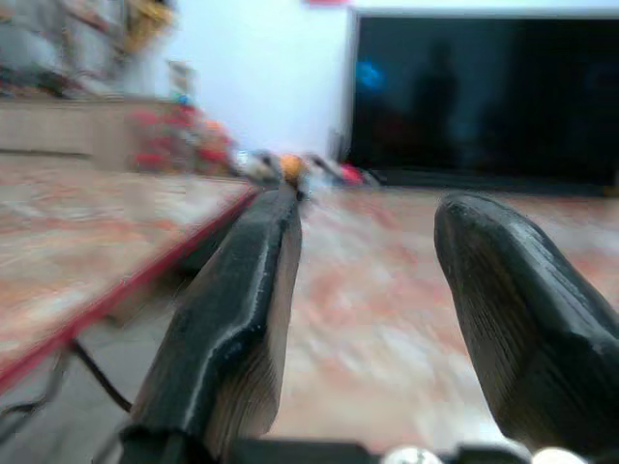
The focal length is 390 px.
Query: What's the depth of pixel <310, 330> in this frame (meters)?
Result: 0.391 meters
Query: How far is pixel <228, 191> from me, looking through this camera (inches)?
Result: 33.6 inches
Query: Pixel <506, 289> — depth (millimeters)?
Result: 65 millimeters
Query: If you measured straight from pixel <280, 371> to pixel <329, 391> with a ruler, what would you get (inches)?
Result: 10.5 inches
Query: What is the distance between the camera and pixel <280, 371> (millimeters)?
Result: 69 millimeters
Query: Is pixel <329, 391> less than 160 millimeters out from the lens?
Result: no
